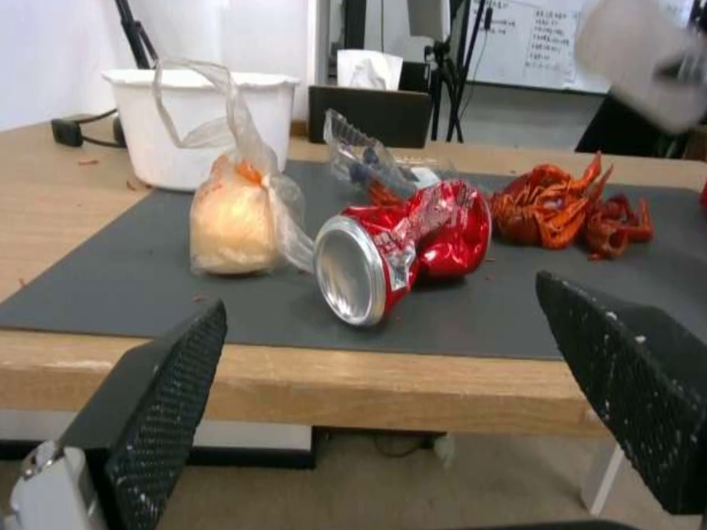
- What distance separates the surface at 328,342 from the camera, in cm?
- About 22.9 cm
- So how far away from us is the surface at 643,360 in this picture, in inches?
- About 3.0 in
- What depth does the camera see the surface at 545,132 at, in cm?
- About 276.4 cm
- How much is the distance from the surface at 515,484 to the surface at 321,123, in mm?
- About 1039 mm
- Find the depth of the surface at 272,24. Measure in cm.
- About 71.8 cm
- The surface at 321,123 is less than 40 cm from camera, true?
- No
